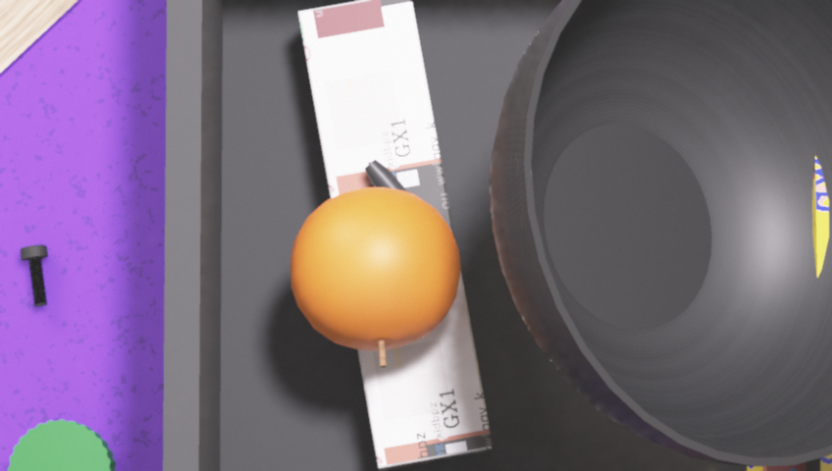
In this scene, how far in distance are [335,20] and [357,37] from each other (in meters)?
0.012

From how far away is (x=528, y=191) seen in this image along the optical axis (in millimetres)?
960

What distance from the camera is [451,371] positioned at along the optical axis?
1132 mm

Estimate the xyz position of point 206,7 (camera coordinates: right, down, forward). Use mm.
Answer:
(-81, -88, 1094)

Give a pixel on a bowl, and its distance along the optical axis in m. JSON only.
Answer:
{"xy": [676, 218], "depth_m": 1.085}

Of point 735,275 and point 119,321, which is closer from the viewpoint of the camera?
point 735,275

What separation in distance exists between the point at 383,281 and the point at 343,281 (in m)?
0.015

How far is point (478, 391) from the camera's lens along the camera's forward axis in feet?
3.711

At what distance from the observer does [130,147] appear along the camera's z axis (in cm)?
118.5

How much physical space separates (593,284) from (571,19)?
4.00 inches

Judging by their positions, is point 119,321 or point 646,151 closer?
point 646,151

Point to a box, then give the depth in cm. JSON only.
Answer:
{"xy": [400, 134], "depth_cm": 114.3}

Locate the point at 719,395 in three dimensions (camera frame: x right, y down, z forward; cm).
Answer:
(11.4, 6.0, 106.0)

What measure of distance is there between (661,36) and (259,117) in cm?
19.6

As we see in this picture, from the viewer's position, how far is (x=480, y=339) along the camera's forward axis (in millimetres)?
1173

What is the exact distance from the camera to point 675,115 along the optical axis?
108.9 centimetres

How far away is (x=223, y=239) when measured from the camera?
1.178 metres

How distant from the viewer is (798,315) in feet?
3.557
